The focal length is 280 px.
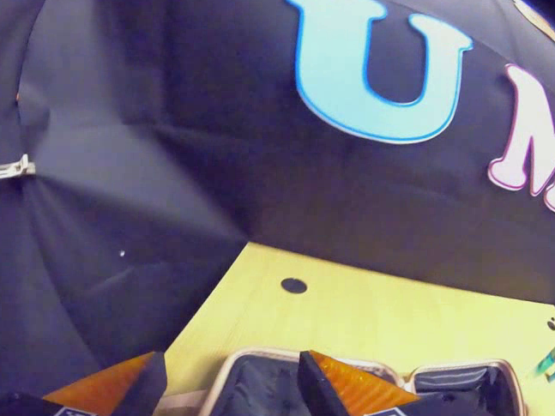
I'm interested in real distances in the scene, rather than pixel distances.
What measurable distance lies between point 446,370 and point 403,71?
1.680ft

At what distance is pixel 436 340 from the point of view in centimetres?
42.1

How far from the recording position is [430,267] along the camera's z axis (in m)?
0.580

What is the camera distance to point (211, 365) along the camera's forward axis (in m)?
0.317

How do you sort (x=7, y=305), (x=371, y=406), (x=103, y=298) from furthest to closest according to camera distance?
1. (x=103, y=298)
2. (x=7, y=305)
3. (x=371, y=406)

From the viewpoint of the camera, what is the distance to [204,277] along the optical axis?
2.145 feet

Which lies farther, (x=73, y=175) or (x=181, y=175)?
(x=181, y=175)

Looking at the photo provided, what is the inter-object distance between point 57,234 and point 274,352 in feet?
1.431

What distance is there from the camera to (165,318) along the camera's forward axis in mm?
571

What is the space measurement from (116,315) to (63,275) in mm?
159

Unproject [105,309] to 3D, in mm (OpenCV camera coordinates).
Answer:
(-353, 236, 451)

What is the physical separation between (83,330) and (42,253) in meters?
0.200

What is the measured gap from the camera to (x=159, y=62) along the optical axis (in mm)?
383

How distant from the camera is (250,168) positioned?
52.9 cm

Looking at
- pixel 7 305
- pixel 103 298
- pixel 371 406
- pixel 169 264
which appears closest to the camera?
pixel 371 406

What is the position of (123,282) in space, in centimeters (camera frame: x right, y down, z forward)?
(-33.3, 18.1, 50.7)

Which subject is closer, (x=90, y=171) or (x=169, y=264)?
(x=90, y=171)

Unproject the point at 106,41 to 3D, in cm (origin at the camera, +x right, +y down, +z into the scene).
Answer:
(-26.9, -34.0, 32.0)

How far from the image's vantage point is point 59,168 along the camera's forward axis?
1.192 feet

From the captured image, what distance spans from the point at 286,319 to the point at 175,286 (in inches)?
12.29

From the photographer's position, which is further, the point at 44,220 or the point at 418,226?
the point at 418,226

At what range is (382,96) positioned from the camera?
0.383m

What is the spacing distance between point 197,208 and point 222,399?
0.466m
